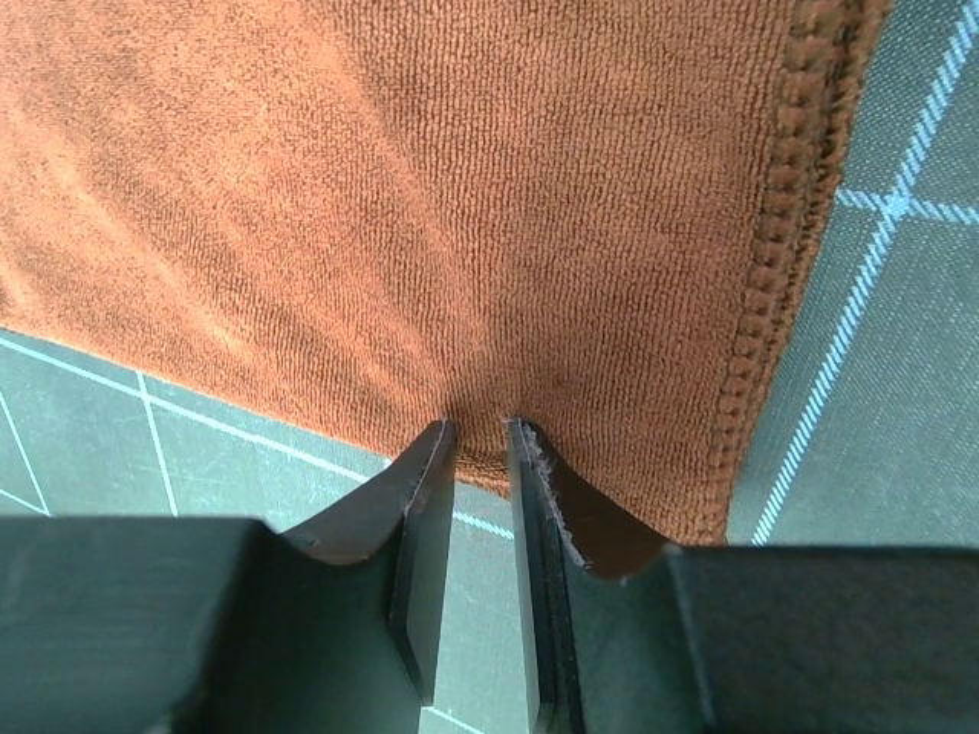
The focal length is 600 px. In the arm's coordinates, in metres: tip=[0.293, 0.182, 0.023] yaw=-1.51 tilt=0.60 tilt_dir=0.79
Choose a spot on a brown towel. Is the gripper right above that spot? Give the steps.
Brown towel: pixel (358, 220)
Going straight down, the gripper lands at: (480, 438)
Gap right in the image ≈ -0.028 m
Gap up in the image ≈ 0.053 m
Image right, in the arm's axes = (cos(yaw), sin(yaw)) = (cos(-1.51), sin(-1.51)) = (0.061, -0.998)
Image up, in the arm's axes = (-sin(yaw), cos(yaw)) = (0.998, 0.061)
Move = gap right * image right + gap up * image up = -0.028 * (0.061, -0.998) + 0.053 * (0.998, 0.061) = (0.051, 0.031) m
New position = tip + move = (0.293, 0.182) + (0.051, 0.031) = (0.344, 0.213) m
Length of the move = sqrt(0.051^2 + 0.031^2) = 0.060 m
Lined up (within 0.02 m)? 0.060 >= 0.02, so no
